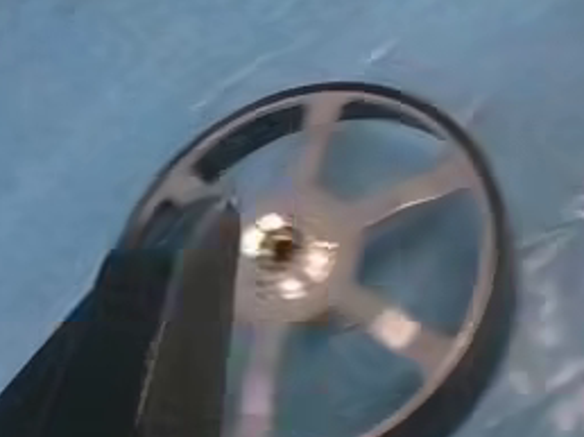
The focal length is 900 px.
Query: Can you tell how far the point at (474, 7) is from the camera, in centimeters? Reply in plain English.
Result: The depth of the point at (474, 7) is 21.6 centimeters.
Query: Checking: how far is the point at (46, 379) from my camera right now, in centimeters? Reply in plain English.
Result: The point at (46, 379) is at a depth of 7.3 centimeters.
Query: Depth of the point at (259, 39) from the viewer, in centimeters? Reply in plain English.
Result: The z-distance from the camera to the point at (259, 39) is 22.6 centimeters.
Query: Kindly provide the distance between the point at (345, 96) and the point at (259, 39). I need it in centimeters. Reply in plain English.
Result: The distance separating the point at (345, 96) and the point at (259, 39) is roughly 5.1 centimeters.
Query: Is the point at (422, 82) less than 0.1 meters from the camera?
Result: no
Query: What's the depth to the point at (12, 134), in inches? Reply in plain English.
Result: Relative to the camera, the point at (12, 134) sits at a depth of 9.2 inches.
